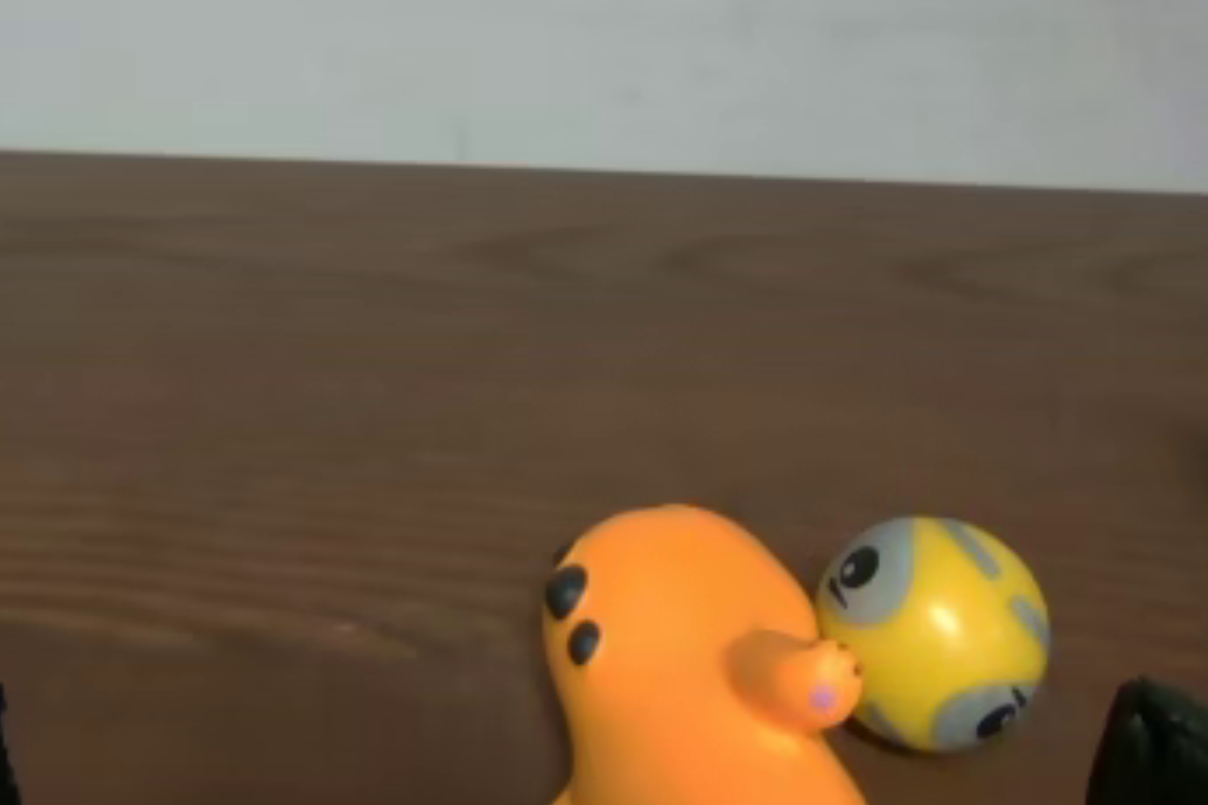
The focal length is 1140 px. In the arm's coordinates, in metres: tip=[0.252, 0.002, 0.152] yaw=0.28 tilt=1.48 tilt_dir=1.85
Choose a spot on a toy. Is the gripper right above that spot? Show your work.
Toy: pixel (929, 600)
Going straight down, the gripper lands: below the image
Gap right in the image ≈ 0.103 m
Gap up in the image ≈ 0.144 m
Image right, in the arm's axes = (cos(yaw), sin(yaw)) = (cos(0.28), sin(0.28)) = (0.961, 0.276)
Image up, in the arm's axes = (-sin(yaw), cos(yaw)) = (-0.276, 0.961)
Move = gap right × image right + gap up × image up = 0.103 × (0.961, 0.276) + 0.144 × (-0.276, 0.961) = (0.059, 0.167) m
Target = tip + move = (0.252, 0.002) + (0.059, 0.167) = (0.311, 0.169) m
Length of the move = √(0.059² + 0.167²) = 0.177 m
Lined up (within 0.02 m)? 0.177 ≥ 0.02, so no
